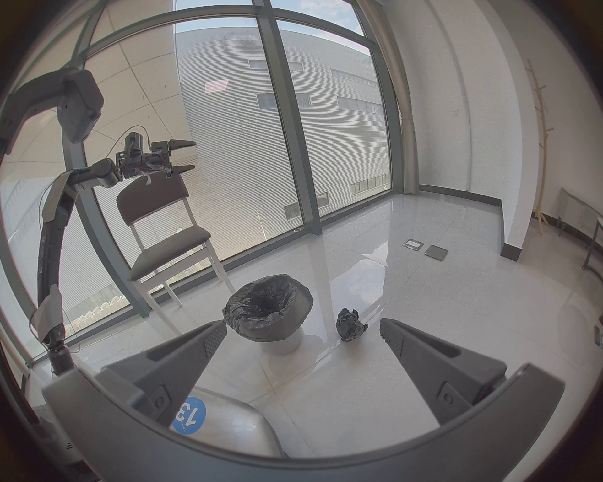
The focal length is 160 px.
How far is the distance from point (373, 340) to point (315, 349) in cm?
22.2

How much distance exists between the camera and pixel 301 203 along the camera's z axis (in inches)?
52.88

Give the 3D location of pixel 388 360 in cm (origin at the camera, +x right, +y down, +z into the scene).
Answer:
(30.0, 41.1, 43.9)

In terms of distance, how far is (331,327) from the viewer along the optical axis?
61.4 cm

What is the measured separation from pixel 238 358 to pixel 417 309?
2.539 ft

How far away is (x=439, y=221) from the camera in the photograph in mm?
1125

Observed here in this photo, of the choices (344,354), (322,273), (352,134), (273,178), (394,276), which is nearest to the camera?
(344,354)

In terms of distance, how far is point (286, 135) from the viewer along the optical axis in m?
1.095

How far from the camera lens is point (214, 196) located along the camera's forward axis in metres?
1.019

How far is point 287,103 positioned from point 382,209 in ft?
4.259

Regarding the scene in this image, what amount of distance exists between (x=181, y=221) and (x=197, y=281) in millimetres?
443

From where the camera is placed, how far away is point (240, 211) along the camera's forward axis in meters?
1.146

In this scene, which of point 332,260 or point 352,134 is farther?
point 352,134

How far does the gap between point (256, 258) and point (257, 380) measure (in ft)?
2.860

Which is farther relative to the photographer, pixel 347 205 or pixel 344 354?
pixel 347 205

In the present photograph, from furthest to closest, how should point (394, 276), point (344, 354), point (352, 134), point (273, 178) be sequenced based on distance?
point (352, 134) → point (273, 178) → point (394, 276) → point (344, 354)

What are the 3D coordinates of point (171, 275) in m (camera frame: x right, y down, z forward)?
(-0.529, 0.140, 0.544)

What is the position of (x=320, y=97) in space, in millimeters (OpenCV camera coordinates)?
(173, -1255, 1132)

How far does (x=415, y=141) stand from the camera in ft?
4.951

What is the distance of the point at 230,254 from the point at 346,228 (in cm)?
96.8

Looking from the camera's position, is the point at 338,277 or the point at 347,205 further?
the point at 347,205

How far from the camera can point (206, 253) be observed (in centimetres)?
62.9

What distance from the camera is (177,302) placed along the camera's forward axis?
0.853m
